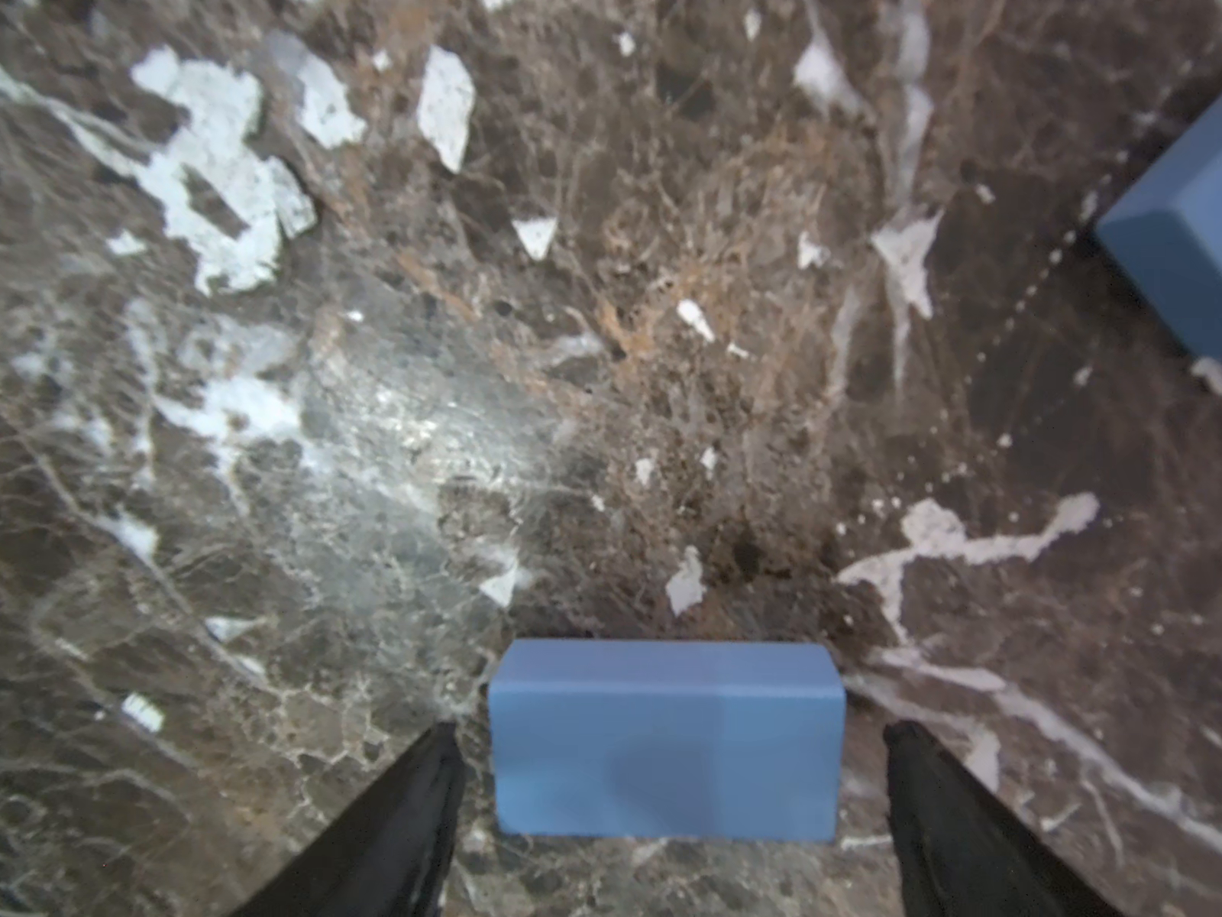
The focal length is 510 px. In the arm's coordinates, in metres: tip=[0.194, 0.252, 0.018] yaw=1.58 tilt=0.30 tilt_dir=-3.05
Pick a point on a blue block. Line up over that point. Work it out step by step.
Blue block: at (648, 737)
Spot straight below the gripper: (674, 753)
Error right in the picture ~ -0.004 m
Error up in the picture ~ 0.008 m
Picture right, in the arm's axes = (cos(yaw), sin(yaw)) = (cos(1.58), sin(1.58)) = (-0.009, 1.000)
Picture up, in the arm's axes = (-sin(yaw), cos(yaw)) = (-1.000, -0.009)
Move = error right * picture right + error up * picture up = -0.004 * (-0.009, 1.000) + 0.008 * (-1.000, -0.009) = (-0.008, -0.004) m
New position = tip + move = (0.194, 0.252) + (-0.008, -0.004) = (0.186, 0.248) m
Distance to move = sqrt((-0.008)**2 + (-0.004)**2) = 0.009 m
Already lined up (within 0.02 m)? 0.009 < 0.02, so yes
